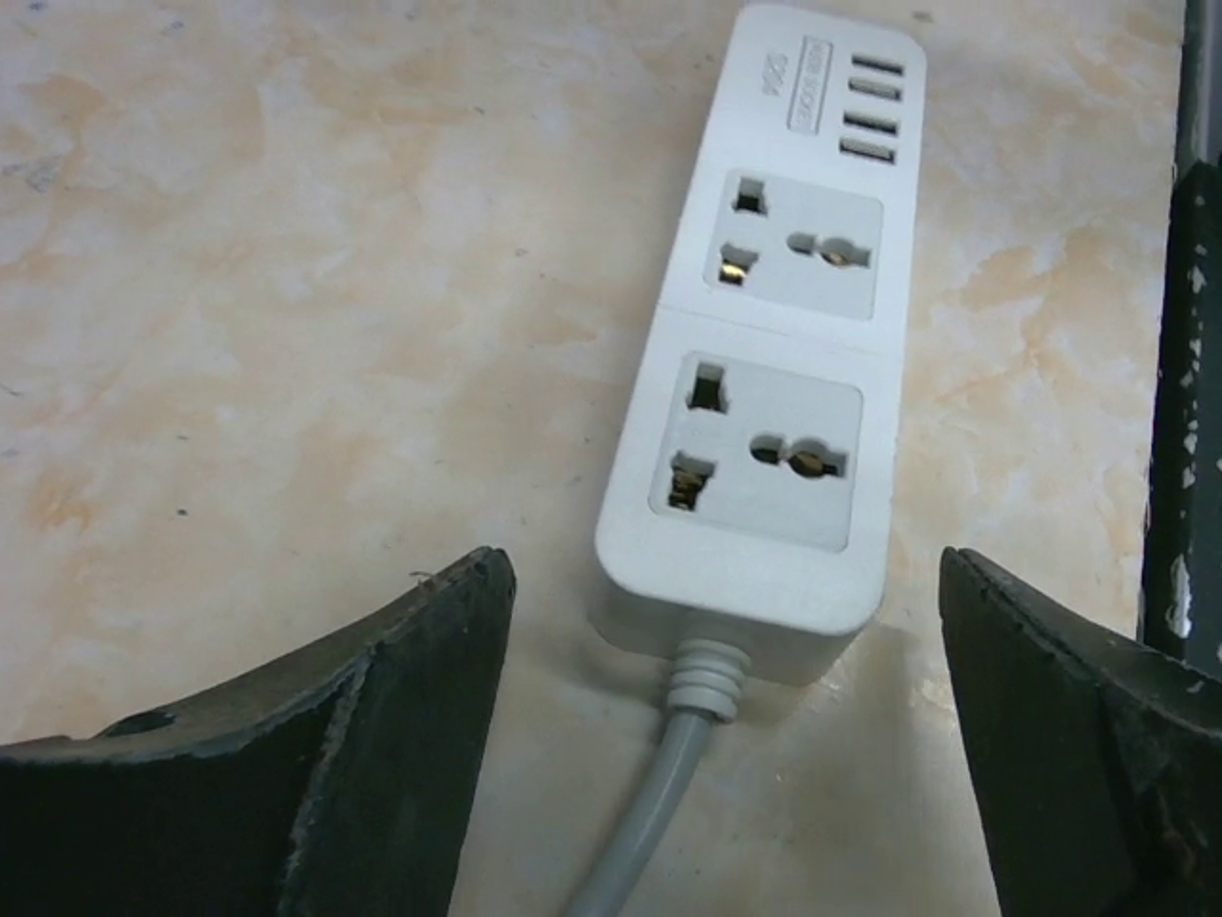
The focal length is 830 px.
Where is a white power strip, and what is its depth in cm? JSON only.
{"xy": [751, 486], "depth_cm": 14.0}
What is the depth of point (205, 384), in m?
0.169
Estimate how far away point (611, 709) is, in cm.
15.0
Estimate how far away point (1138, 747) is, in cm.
7.9
